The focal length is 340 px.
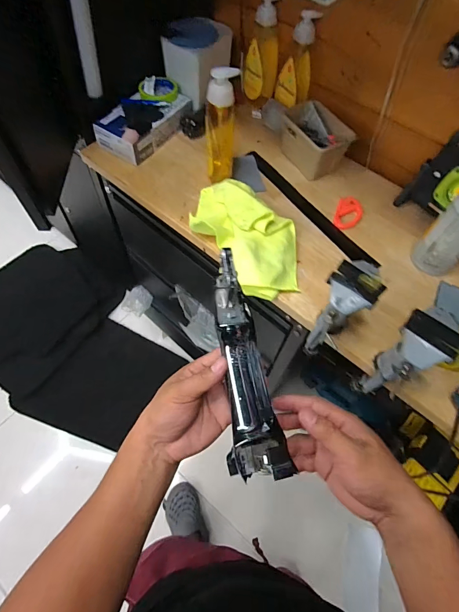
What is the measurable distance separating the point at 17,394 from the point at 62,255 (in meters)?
0.609

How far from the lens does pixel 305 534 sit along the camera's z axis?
42.94 inches

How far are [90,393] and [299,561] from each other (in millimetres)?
983

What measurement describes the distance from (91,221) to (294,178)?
3.081ft

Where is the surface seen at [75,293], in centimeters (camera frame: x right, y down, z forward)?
(-66.4, -5.4, 146.7)

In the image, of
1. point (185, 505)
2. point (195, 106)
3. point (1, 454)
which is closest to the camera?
point (195, 106)

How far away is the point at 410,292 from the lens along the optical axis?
2.235 ft

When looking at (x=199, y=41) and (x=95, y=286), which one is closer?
(x=199, y=41)

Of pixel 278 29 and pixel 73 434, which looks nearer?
pixel 278 29

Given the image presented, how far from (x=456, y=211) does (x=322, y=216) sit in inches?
10.14

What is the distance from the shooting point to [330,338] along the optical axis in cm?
59.8

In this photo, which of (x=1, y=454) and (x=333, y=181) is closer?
(x=333, y=181)

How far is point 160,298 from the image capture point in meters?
1.228

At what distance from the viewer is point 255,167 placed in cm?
82.1

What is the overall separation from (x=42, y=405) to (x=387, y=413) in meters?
1.289

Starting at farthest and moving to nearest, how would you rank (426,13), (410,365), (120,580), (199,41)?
(199,41) → (426,13) → (410,365) → (120,580)

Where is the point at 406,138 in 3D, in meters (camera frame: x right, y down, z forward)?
(0.415, -0.393, 0.800)

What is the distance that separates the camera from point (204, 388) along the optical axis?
338 millimetres

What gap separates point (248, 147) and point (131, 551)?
0.847 meters

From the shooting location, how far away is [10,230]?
1510 millimetres

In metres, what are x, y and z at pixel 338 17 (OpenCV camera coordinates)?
(0.232, -0.614, 0.725)

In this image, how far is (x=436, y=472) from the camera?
1022 mm

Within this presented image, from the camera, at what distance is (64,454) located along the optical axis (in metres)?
1.396
